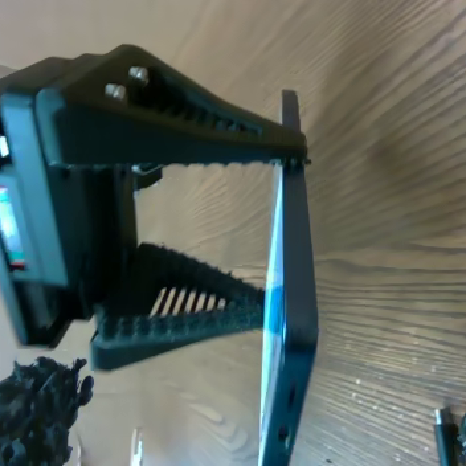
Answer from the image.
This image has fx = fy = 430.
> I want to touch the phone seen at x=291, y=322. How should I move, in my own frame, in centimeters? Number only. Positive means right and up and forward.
0.2, 1.7, 0.0
